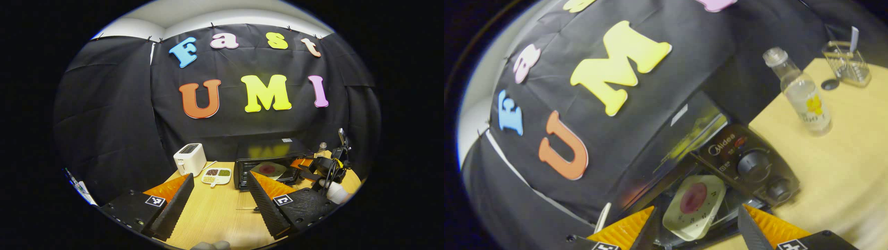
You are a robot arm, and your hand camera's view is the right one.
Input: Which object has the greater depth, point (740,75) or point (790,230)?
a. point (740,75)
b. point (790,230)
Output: a
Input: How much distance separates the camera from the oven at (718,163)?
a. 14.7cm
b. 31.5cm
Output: a
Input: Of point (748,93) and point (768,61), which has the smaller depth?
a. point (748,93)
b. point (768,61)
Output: b
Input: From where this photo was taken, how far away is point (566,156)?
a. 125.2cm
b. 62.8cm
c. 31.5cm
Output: b
